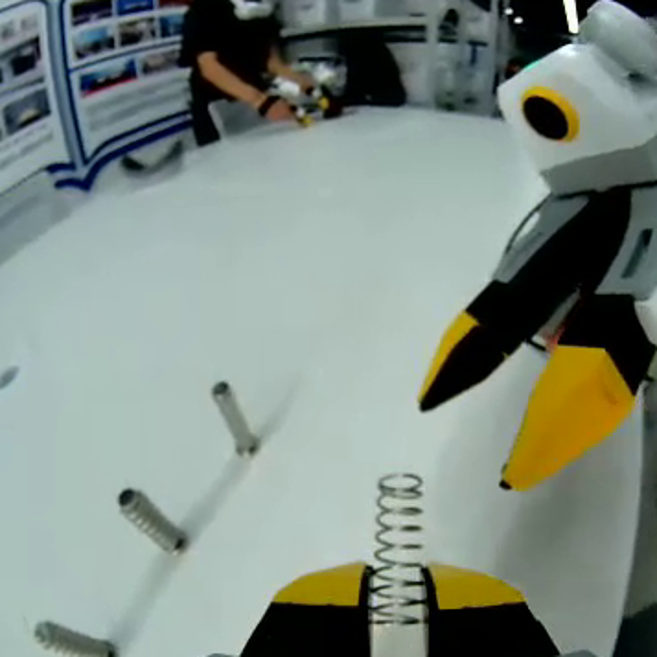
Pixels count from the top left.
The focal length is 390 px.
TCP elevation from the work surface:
0.082 m
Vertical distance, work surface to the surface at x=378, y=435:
0.000 m
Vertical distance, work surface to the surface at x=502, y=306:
0.106 m
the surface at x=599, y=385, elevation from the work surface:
0.137 m
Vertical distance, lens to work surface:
0.206 m
